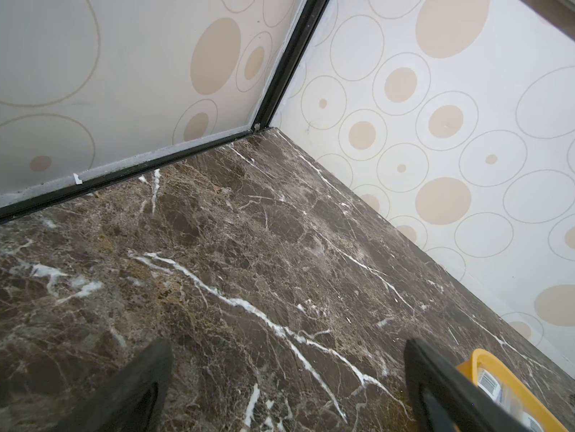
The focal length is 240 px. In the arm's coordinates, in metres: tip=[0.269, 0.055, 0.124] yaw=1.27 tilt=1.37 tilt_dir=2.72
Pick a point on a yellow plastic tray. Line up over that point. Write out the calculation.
Yellow plastic tray: pixel (483, 360)
Where the gripper would land: (194, 422)
Gap right in the picture ≈ 0.297 m
Gap up in the picture ≈ 0.072 m
Picture right, in the arm's axes = (cos(yaw), sin(yaw)) = (cos(1.27), sin(1.27)) = (0.296, 0.955)
Picture up, in the arm's axes = (-sin(yaw), cos(yaw)) = (-0.955, 0.296)
Move = gap right × picture right + gap up × picture up = 0.297 × (0.296, 0.955) + 0.072 × (-0.955, 0.296) = (0.019, 0.305) m
Target = tip + move = (0.269, 0.055) + (0.019, 0.305) = (0.288, 0.360) m
Distance to move = √(0.019² + 0.305²) = 0.306 m
Lined up before the move (within 0.02 m)? 0.306 ≥ 0.02, so no
